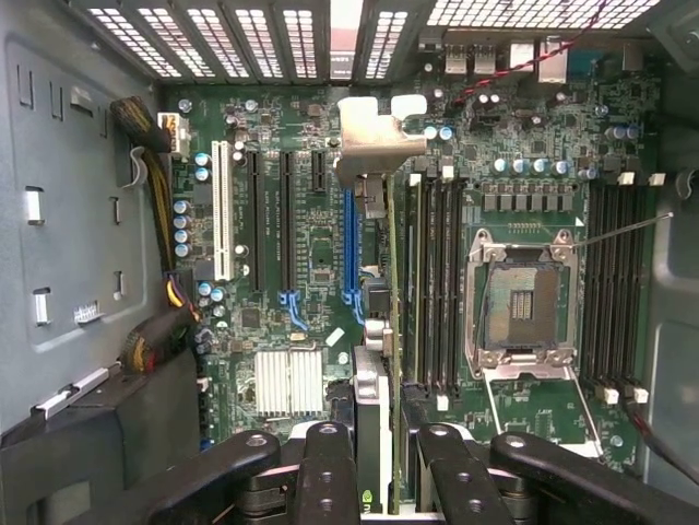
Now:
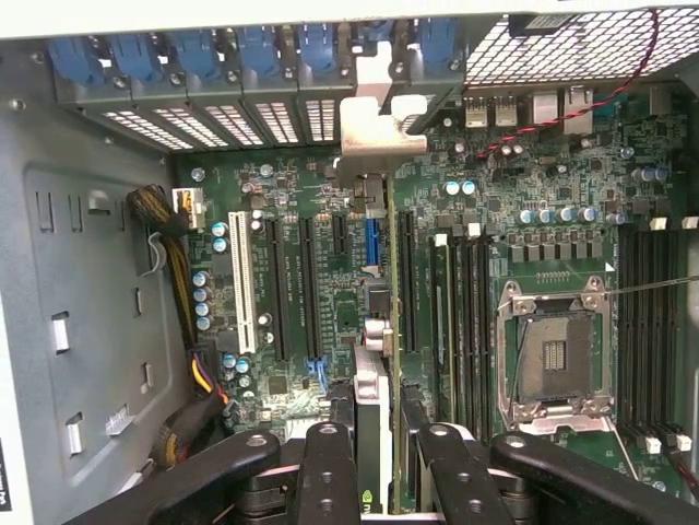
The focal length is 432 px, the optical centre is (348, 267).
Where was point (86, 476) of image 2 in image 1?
[51, 348]
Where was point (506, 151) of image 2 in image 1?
[483, 100]
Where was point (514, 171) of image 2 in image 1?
[490, 119]
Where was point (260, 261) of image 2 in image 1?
[240, 194]
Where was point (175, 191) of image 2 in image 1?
[160, 115]
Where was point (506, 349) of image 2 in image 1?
[475, 295]
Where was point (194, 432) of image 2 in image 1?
[162, 338]
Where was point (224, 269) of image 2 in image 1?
[205, 199]
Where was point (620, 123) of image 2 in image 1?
[596, 82]
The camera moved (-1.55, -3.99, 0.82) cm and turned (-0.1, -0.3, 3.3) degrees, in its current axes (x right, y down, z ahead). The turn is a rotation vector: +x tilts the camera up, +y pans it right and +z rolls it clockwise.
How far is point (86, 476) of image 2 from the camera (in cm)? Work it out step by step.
Match in image 1: (51, 348)
Lens distortion: small
Corrected for the turn = (51, 348) rotated by (0.1, 0.3, -3.3) degrees = (60, 364)
Parallax in y = 364 - 476 = -112 px
Pixels from centre = 364 - 267 = 97 px
Depth = (focal length × move down - pixels from centre × move ahead) / parallax = (432 × (-3.99) - 97 × 0.82) / (-112) = (-1723.68 - 79.54) / (-112) = -1803.22 / (-112) = 16.1 cm
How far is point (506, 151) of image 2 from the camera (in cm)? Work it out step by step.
Match in image 1: (483, 100)
Lens distortion: small
Corrected for the turn = (483, 100) rotated by (0.1, 0.3, -3.3) degrees = (476, 91)
Parallax in y = 91 - 151 = -60 px
Pixels from centre = 91 - 267 = -176 px
Depth = (focal length × move down - pixels from centre × move ahead) / parallax = (432 × (-3.99) - (-176) × 0.82) / (-60) = (-1723.68 - (-144.32)) / (-60) = -1579.36 / (-60) = 26.3 cm
